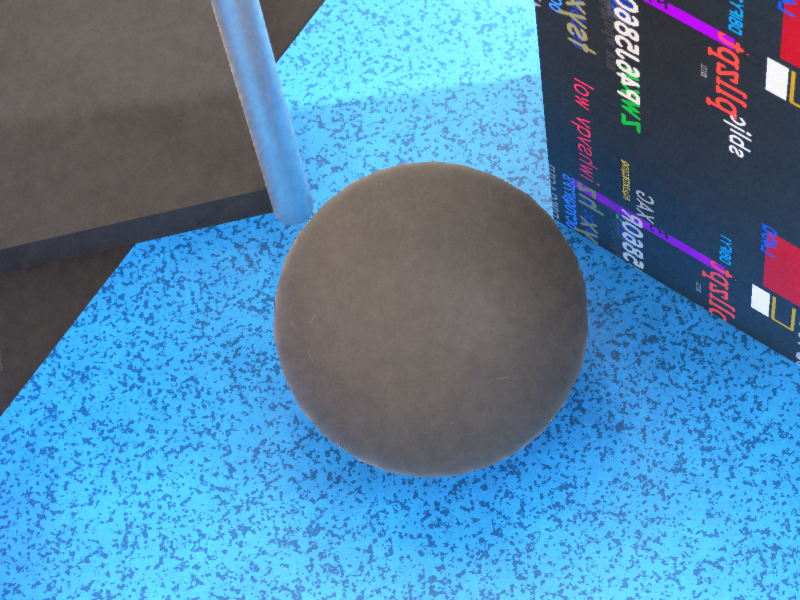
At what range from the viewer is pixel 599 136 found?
49.2 cm

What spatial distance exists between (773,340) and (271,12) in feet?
0.50

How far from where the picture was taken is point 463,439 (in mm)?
473

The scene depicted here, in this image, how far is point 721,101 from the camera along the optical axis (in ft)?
1.47

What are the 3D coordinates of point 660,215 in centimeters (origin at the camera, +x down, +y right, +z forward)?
(-1.8, 5.6, 50.3)

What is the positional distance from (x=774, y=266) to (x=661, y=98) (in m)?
0.05

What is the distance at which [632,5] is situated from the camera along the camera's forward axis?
440 mm

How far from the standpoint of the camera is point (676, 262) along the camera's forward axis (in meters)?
0.52

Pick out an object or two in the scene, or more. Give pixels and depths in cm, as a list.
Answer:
- ball (431,319): 46.1 cm

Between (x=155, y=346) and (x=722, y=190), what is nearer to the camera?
(x=722, y=190)

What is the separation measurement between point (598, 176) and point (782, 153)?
6.7 centimetres

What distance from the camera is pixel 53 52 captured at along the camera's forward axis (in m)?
0.56

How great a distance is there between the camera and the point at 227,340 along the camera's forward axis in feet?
1.76

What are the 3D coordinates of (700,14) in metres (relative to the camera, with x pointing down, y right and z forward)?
(-0.052, 0.055, 0.427)

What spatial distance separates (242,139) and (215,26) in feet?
0.11

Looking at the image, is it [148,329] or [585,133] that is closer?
[585,133]

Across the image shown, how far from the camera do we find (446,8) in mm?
572
